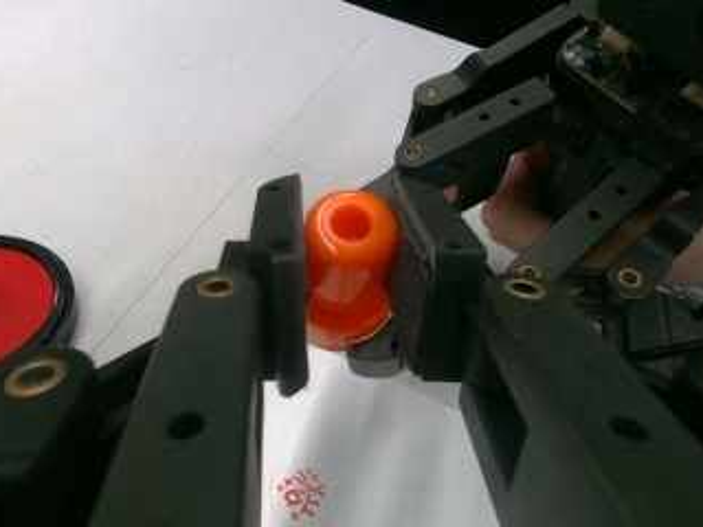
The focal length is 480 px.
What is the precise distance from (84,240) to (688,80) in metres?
0.223

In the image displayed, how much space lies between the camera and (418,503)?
0.558ft

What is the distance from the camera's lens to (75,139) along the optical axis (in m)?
0.243

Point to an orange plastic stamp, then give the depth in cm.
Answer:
(348, 268), 9.8 cm

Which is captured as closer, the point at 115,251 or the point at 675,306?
the point at 115,251

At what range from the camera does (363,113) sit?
32.5 cm

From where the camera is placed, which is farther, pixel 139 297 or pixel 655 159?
pixel 139 297

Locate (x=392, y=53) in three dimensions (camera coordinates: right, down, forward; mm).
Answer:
(32, -172, 394)

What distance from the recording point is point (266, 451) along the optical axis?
0.167 metres

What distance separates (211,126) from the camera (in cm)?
27.8

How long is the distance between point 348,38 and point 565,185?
0.279m

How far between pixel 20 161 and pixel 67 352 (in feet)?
0.713

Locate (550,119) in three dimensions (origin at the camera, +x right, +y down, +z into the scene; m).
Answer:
(0.058, -0.042, 0.145)

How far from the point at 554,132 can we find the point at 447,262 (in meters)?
0.088

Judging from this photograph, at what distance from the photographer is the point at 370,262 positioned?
98 mm

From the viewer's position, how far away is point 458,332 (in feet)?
0.287

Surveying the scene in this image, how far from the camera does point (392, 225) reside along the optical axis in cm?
10.2

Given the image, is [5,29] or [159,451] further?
[5,29]
